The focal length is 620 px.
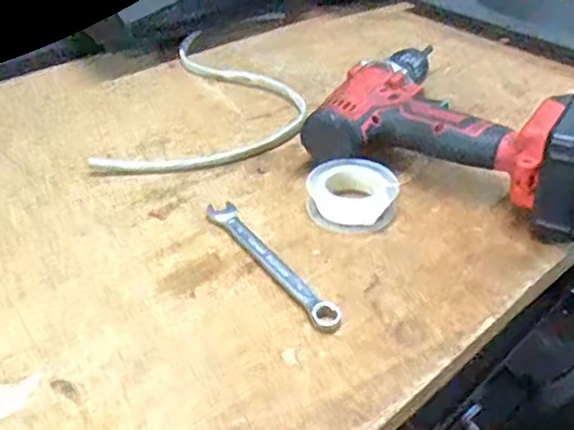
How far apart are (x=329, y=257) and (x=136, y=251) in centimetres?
12.1

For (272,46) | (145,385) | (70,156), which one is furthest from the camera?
(272,46)

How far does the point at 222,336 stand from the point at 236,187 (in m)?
0.148

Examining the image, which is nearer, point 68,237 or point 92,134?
point 68,237

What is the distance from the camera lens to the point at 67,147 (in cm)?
49.7

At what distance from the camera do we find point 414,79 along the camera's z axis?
1.722ft

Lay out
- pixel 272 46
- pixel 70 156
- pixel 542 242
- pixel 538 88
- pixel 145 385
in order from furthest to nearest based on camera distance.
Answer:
pixel 272 46, pixel 538 88, pixel 70 156, pixel 542 242, pixel 145 385

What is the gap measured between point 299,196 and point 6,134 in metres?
0.260

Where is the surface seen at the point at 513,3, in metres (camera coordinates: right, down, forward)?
(0.266, -0.249, 0.726)

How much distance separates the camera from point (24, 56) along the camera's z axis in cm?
60.6

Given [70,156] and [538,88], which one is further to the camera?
[538,88]

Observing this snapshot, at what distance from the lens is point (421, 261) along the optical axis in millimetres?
376

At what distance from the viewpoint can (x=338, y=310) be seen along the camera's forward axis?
0.338 meters

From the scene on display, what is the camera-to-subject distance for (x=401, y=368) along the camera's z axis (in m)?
0.310

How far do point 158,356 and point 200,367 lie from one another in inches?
0.95

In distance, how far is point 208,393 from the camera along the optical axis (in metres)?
0.297

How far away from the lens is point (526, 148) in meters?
0.380

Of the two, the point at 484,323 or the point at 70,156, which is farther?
the point at 70,156

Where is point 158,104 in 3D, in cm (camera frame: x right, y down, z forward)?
(-11.8, -10.2, 56.7)

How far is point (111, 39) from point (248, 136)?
0.716ft

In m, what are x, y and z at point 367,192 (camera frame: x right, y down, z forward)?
(0.053, -0.015, 0.409)

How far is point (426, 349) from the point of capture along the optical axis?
0.319 metres

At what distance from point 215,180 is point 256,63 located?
9.35 inches
